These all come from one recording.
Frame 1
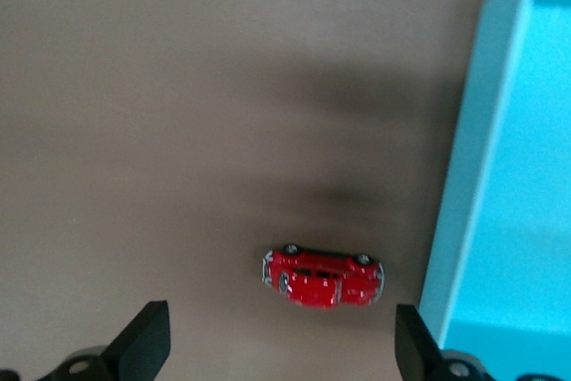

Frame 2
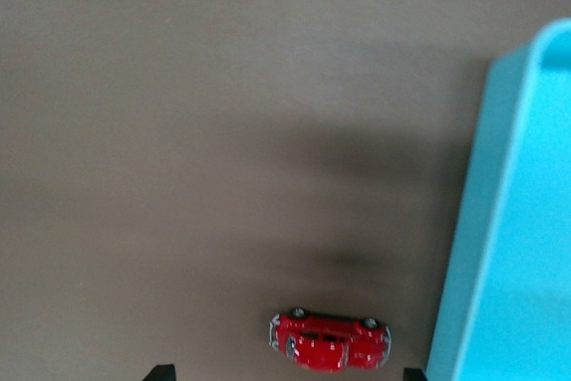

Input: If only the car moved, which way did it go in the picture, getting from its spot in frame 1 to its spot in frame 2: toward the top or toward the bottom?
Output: toward the bottom
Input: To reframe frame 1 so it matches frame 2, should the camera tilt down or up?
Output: up
